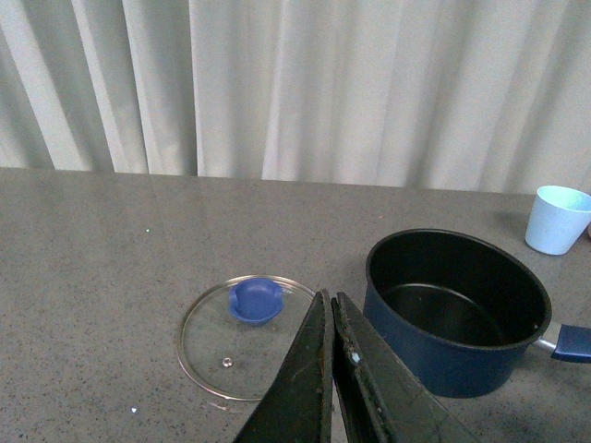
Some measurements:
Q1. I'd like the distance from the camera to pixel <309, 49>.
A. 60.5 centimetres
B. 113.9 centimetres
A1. A

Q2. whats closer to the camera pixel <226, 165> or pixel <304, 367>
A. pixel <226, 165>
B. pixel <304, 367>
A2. B

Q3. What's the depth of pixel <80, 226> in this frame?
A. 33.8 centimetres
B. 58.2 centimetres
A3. B

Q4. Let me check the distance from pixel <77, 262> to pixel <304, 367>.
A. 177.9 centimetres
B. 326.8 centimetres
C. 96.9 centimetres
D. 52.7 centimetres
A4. D

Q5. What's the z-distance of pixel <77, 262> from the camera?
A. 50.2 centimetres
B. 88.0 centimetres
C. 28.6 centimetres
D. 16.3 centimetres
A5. A

